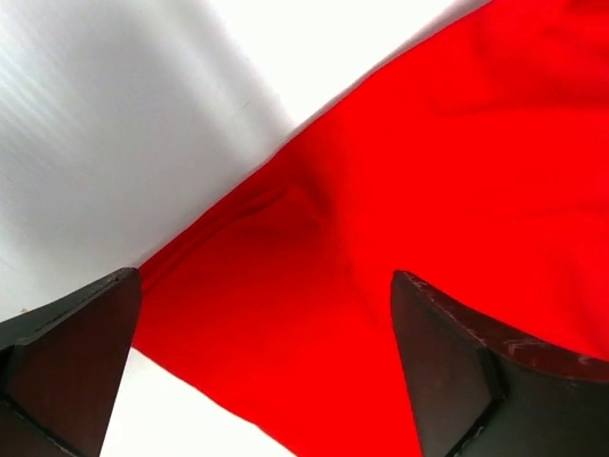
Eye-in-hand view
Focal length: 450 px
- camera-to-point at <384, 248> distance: 21.7 cm
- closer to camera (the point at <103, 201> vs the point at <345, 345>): the point at <103, 201>
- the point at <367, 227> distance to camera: 21.0 cm
